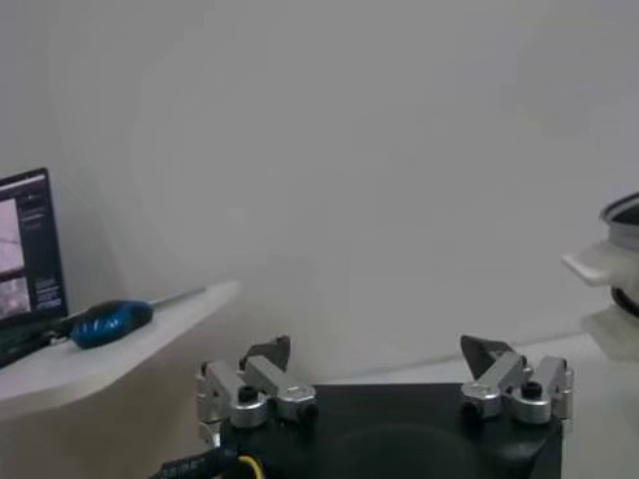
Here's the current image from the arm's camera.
the spot at (376, 26) depth (from camera):
62.9 centimeters
the spot at (117, 211) depth from viewpoint:
77.1 centimeters
line length the spot at (309, 87) to the spot at (117, 211):
39.6 centimeters
the spot at (315, 128) camera distance:
66.9 centimeters
nearer item, the spot at (437, 184) vs the spot at (605, 434):
The spot at (605, 434)
Euclidean distance the spot at (454, 188) to the spot at (437, 184):
2.6 centimeters
the spot at (309, 87) camera range:
66.3 centimeters
distance camera to the spot at (454, 188):
63.3 centimeters
